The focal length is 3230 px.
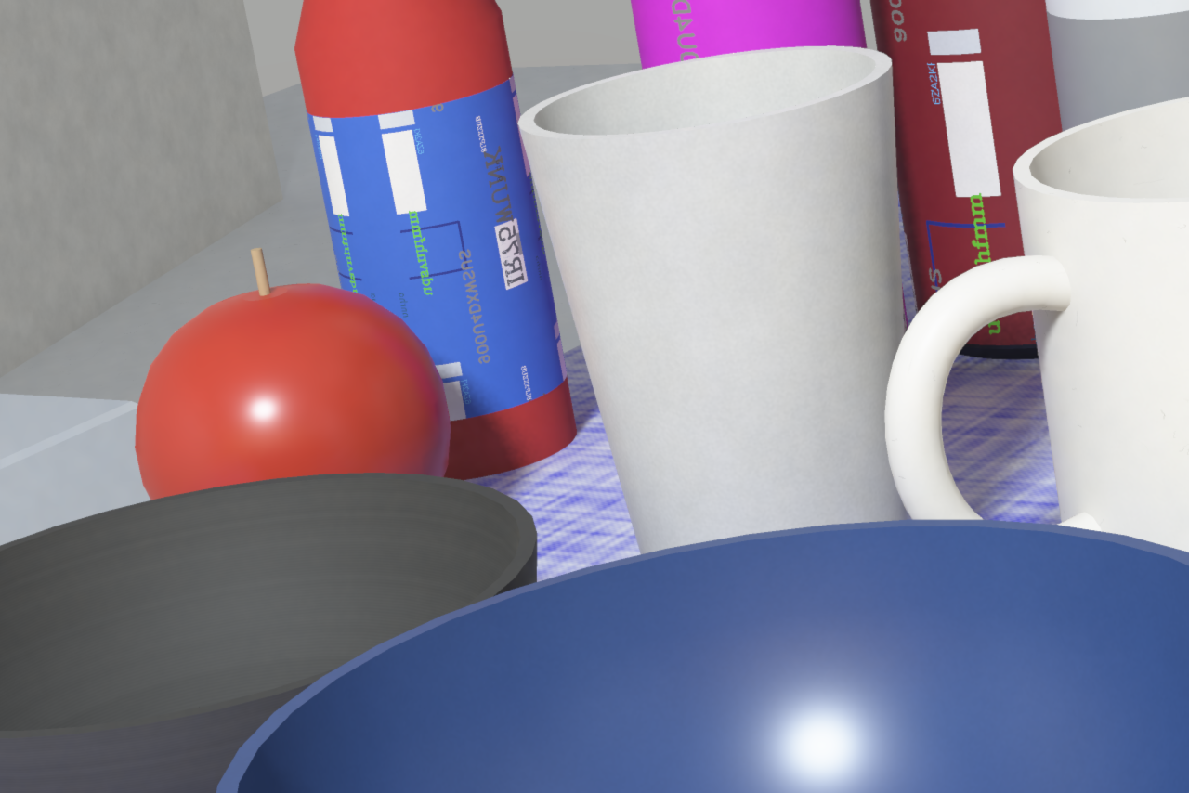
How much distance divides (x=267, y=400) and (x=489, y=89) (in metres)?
0.111

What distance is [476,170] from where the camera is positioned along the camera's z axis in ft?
2.460

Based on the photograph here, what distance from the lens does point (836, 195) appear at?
0.583m

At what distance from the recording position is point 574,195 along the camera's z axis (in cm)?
58.8

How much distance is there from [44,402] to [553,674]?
4.890 ft

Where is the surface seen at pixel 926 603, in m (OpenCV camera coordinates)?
(0.051, 0.032, 0.496)

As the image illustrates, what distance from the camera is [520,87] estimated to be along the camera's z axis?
6422 mm

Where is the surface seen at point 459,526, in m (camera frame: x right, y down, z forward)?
(-0.025, 0.024, 0.604)

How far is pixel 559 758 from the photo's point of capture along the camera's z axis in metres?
0.497

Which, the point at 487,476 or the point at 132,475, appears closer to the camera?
the point at 487,476

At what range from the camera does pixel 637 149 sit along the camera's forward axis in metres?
0.575

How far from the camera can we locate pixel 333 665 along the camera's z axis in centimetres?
61.7

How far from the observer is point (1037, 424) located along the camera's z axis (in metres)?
0.732

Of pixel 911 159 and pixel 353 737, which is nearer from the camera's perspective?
pixel 353 737

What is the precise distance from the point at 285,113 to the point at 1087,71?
5.984m

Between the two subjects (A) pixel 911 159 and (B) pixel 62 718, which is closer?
(B) pixel 62 718

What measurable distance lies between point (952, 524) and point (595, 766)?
0.066m
